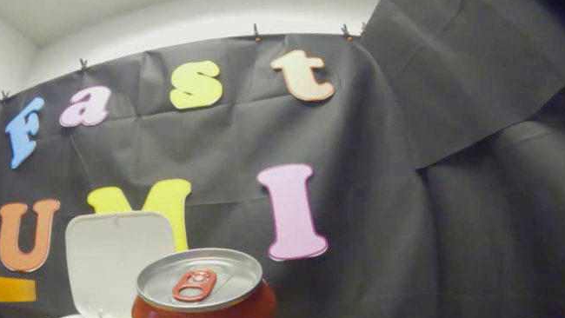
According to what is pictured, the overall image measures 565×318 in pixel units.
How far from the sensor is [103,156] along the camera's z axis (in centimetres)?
79.4

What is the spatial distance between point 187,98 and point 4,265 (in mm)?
997

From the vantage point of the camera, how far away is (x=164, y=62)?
3.331ft

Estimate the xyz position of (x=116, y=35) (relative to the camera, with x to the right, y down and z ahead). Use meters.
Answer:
(-1.036, -1.067, 1.518)

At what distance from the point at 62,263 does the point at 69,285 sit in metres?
0.086

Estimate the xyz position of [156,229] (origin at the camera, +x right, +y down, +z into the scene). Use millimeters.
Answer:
(-178, 110, 353)

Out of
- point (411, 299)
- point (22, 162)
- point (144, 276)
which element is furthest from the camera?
point (22, 162)

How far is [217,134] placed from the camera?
87.9 centimetres

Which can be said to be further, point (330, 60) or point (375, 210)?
point (330, 60)

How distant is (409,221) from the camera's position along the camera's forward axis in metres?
0.752

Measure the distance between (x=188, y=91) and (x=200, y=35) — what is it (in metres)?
0.447

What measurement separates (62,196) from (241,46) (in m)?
0.937

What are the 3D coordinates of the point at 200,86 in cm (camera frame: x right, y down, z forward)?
(-27.8, -31.0, 95.7)

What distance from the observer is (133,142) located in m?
0.841

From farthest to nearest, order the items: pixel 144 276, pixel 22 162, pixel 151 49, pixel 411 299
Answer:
pixel 151 49 → pixel 22 162 → pixel 411 299 → pixel 144 276

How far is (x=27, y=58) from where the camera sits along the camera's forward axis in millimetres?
1374

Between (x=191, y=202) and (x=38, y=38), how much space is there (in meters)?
2.321

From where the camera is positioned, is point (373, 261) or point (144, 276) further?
point (373, 261)

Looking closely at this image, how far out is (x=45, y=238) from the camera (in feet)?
2.100

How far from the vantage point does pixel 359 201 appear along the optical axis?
78.3 centimetres

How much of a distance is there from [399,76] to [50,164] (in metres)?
1.281

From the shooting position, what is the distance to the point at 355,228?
2.466ft

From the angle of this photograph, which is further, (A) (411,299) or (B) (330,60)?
(B) (330,60)
